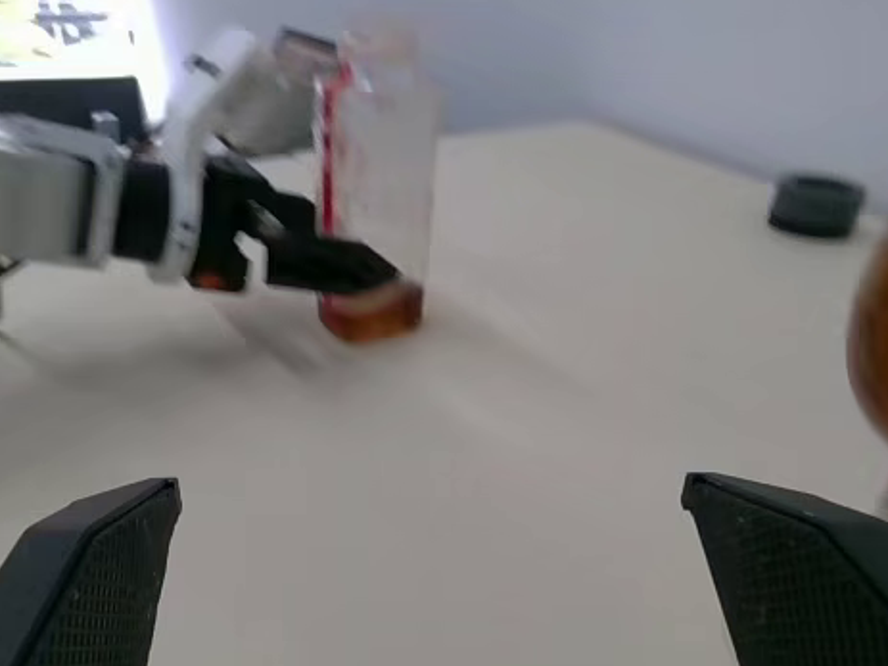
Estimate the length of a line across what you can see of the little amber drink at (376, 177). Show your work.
True size ~ 16.1 cm
Edges: (376, 23), (376, 338)
Size in pixels = 338 - 23 = 315 px
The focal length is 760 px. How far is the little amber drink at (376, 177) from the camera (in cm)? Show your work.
Distance = focal length * true size / size in pixels = 760 * 16.1 / 315 = 38.8 cm
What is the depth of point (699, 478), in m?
0.103
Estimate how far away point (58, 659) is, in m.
0.066
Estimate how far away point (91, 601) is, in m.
0.073
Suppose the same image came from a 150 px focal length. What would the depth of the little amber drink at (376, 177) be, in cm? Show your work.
Distance = focal length * true size / size in pixels = 150 * 16.1 / 315 = 7.7 cm
